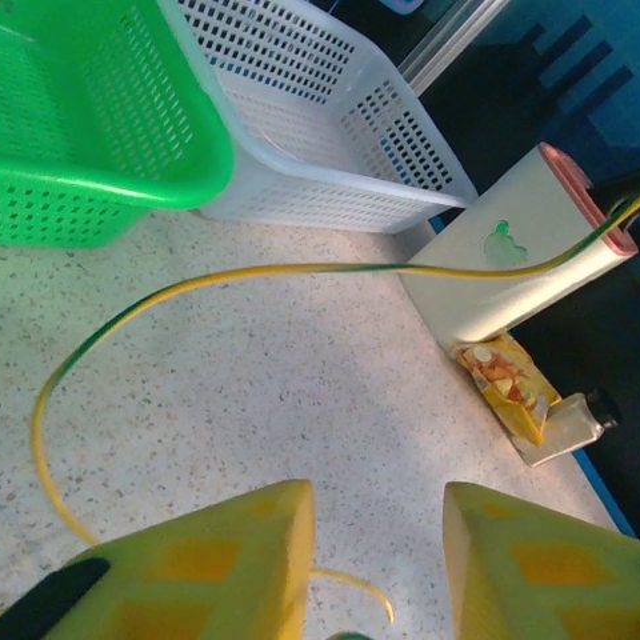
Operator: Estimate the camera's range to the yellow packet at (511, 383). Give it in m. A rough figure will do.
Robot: Roughly 0.54 m.
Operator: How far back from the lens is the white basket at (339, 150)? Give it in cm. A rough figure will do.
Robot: Roughly 64 cm.
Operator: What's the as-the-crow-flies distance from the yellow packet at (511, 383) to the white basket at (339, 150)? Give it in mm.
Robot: Roughly 350 mm.
